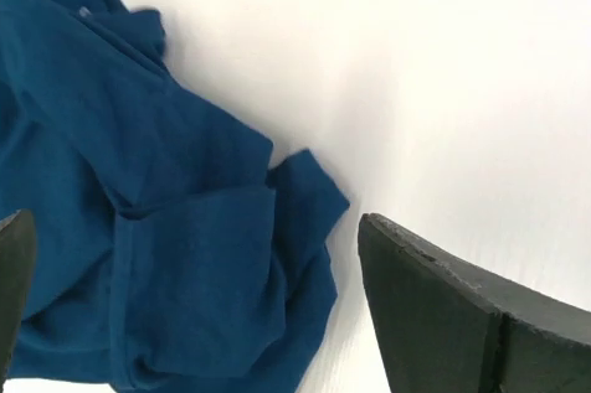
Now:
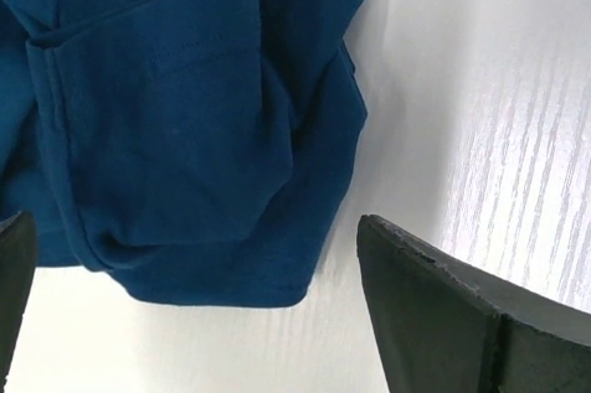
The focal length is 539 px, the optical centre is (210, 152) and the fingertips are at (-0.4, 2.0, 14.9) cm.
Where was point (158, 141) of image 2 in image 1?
[190, 295]
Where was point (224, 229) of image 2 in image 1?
[227, 368]
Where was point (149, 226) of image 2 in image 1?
[172, 356]
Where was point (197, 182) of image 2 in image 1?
[214, 329]
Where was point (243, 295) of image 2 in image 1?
out of view
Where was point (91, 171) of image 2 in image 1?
[139, 309]
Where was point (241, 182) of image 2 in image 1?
[246, 333]
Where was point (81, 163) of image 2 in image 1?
[134, 302]
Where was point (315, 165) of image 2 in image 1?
[299, 328]
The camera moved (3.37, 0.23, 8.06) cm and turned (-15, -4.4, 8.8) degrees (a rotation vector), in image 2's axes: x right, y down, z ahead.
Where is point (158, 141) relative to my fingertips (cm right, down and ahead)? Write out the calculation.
In image 1: (190, 295)
Lens distortion: small
With the camera's turn undone = (190, 295) rotated by (15, 4.4, -8.8) degrees = (242, 149)
Parallax in x = 242 − 158 = 84 px
Pixels from centre = 242 − 210 = 32 px
Depth = (focal length × move right − pixels from centre × move ahead) ÷ parallax = (539 × 3.37 − 32 × 8.06) ÷ 84 = (1816.43 − 257.92) ÷ 84 = 1558.51 ÷ 84 = 18.6 cm
Right of the camera = (x − centre x) × depth ÷ focal length = (158 − 210) × 18.6 ÷ 539 = -1.8 cm
Down from the camera = (y − centre y) × depth ÷ focal length = (141 − 152) × 18.6 ÷ 539 = -0.4 cm
Offset = (right, down, depth) − fingertips = (-1.8, -0.4, 18.6) − (-0.4, 2.0, 14.9) = (-1.4, -2.4, 3.7) cm
Between the fingers? no
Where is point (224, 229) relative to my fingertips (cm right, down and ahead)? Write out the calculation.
In image 1: (227, 368)
Lens distortion: small
With the camera's turn undone = (227, 368) rotated by (15, 4.4, -8.8) degrees = (287, 210)
Parallax in x = 287 − 224 = 63 px
Pixels from centre = 287 − 210 = 77 px
Depth = (focal length × move right − pixels from centre × move ahead) ÷ parallax = (539 × 3.37 − 77 × 8.06) ÷ 63 = (1816.43 − 620.62) ÷ 63 = 1195.81 ÷ 63 = 19.0 cm
Right of the camera = (x − centre x) × depth ÷ focal length = (224 − 210) × 19.0 ÷ 539 = 0.5 cm
Down from the camera = (y − centre y) × depth ÷ focal length = (229 − 152) × 19.0 ÷ 539 = 2.7 cm
Offset = (right, down, depth) − fingertips = (0.5, 2.7, 19.0) − (-0.4, 2.0, 14.9) = (0.9, 0.7, 4.1) cm
Between the fingers? no
